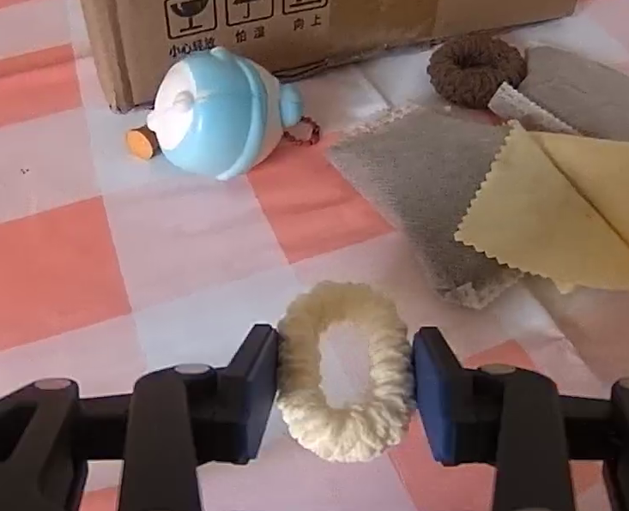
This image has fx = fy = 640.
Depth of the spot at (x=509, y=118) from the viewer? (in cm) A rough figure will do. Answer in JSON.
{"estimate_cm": 25}
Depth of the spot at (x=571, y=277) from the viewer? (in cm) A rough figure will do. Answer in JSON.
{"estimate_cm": 20}
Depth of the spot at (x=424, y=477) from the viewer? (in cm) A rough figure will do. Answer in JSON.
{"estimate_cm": 18}
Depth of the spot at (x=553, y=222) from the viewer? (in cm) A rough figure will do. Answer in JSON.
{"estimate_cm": 20}
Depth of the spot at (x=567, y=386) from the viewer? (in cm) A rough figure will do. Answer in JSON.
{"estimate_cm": 19}
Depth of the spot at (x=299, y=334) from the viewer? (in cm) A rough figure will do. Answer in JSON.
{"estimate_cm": 16}
